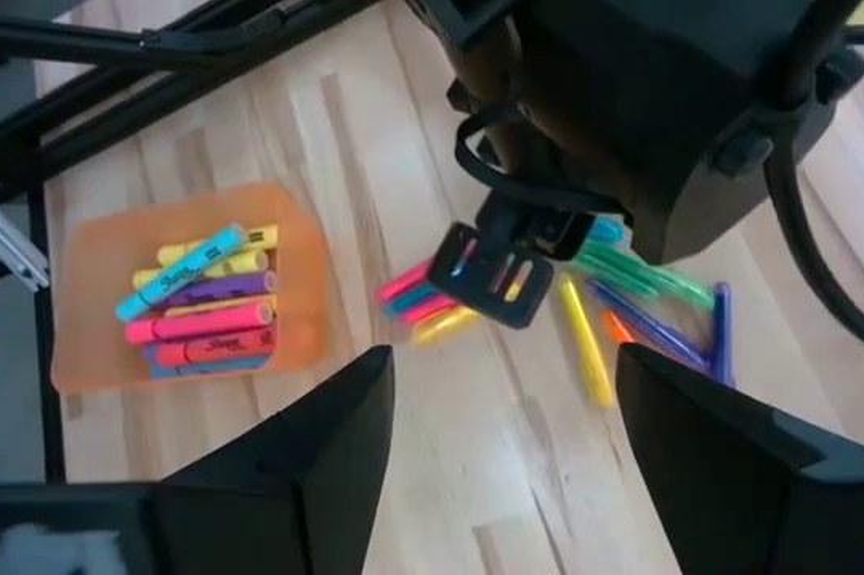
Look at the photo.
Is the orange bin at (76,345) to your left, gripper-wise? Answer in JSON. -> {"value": true}
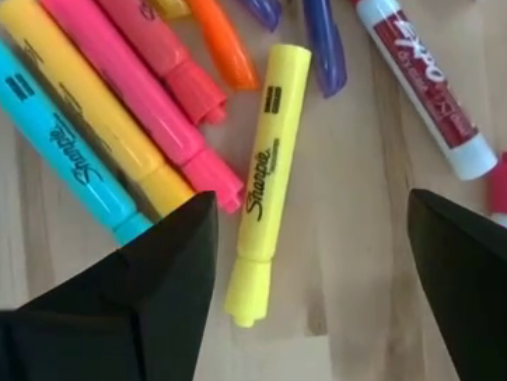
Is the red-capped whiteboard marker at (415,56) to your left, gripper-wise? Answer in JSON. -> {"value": false}
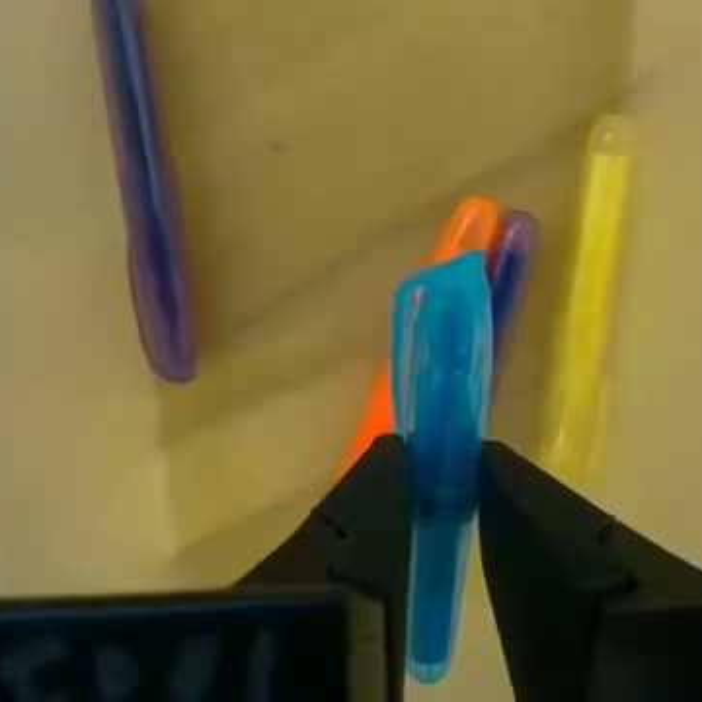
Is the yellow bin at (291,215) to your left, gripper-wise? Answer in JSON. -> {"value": true}
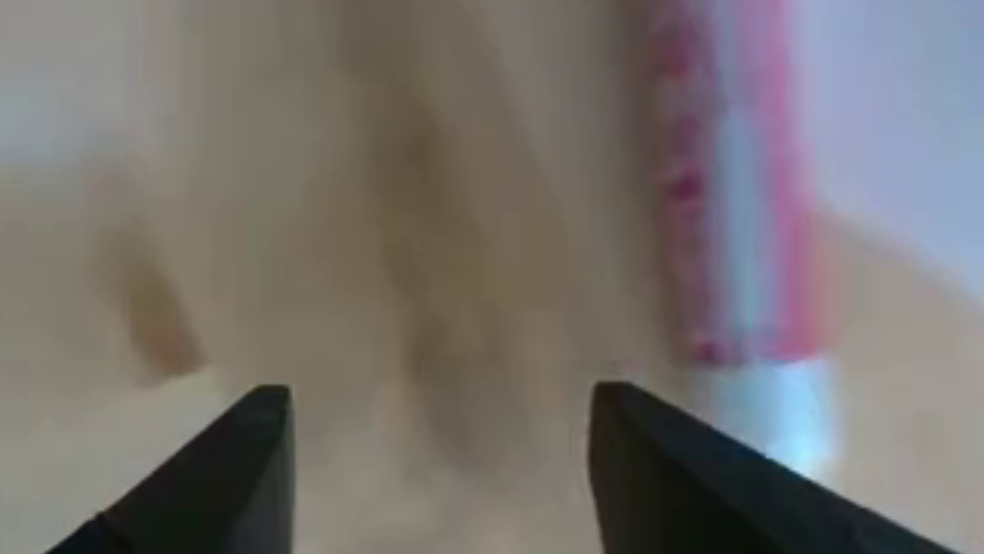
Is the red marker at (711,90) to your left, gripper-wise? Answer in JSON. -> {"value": false}
